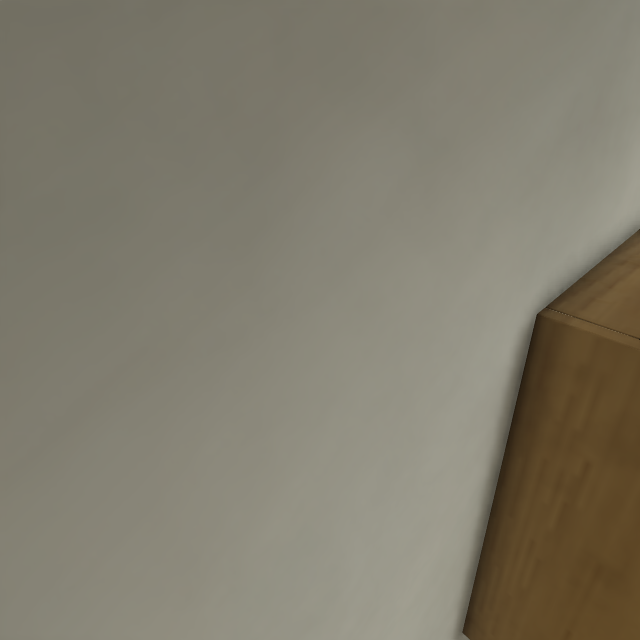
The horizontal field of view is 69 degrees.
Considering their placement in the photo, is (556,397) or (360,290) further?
(556,397)

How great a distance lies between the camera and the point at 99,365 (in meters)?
0.150

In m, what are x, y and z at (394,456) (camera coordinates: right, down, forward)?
(0.053, 0.097, 0.332)

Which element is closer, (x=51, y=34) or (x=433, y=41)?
(x=51, y=34)

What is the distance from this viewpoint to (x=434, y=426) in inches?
14.29

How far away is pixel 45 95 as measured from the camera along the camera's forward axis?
115 millimetres

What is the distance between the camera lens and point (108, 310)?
0.146 meters

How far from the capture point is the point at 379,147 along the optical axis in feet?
0.674

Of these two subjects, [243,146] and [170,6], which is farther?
[243,146]

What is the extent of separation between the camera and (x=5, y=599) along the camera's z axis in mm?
157

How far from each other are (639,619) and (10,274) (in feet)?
2.102

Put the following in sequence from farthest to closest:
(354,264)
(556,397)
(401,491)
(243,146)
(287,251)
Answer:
(556,397) > (401,491) > (354,264) > (287,251) > (243,146)

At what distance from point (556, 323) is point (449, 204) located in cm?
22.7

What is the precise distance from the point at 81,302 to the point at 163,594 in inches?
5.88

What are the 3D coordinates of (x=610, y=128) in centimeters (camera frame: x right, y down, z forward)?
(24.9, -16.4, 39.8)

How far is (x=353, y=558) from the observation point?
1.134 ft

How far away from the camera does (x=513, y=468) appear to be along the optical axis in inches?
20.94

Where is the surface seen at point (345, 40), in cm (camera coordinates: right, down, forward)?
(0.9, -10.3, 17.2)

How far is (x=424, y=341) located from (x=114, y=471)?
19.8cm

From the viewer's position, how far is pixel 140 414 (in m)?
0.168

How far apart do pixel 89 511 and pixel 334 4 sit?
0.200 metres

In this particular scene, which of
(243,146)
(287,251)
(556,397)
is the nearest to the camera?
(243,146)

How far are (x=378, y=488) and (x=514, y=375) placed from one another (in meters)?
0.207
